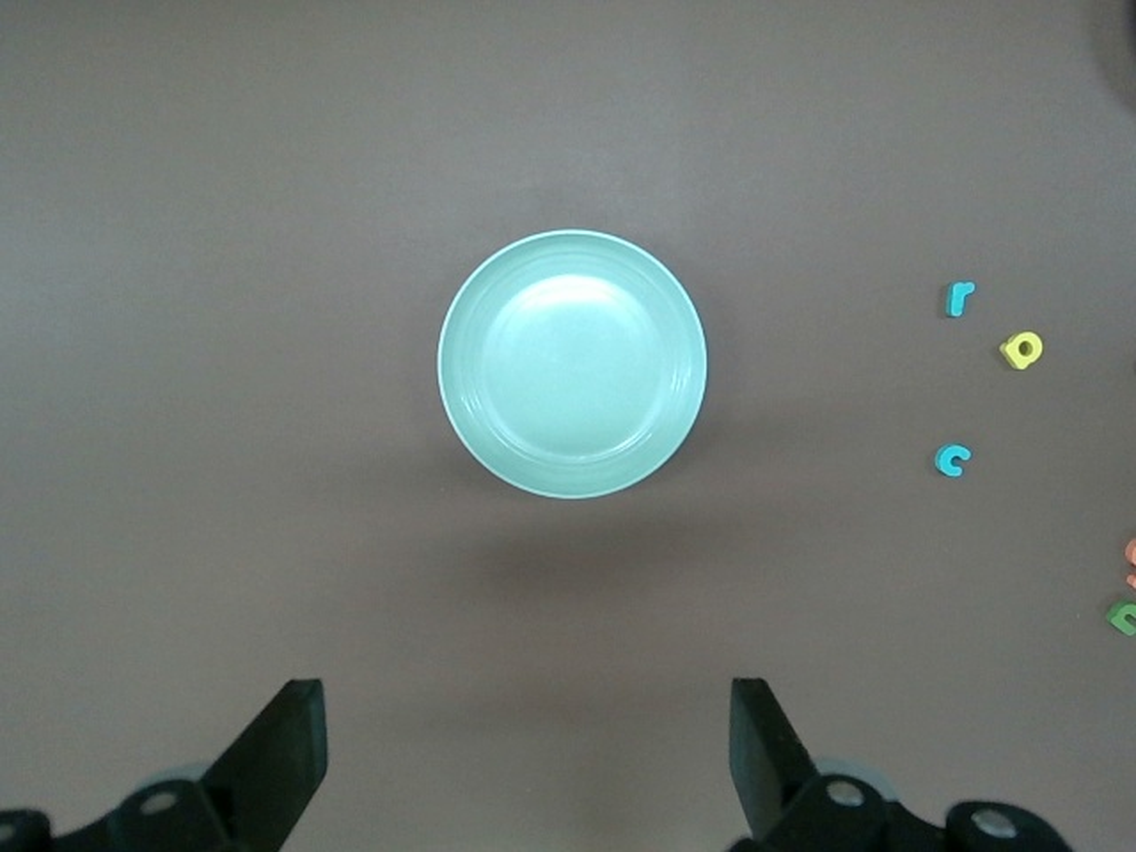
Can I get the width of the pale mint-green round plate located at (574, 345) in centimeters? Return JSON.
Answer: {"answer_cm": 19.6}
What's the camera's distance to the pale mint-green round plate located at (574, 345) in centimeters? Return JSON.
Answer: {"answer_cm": 51.9}
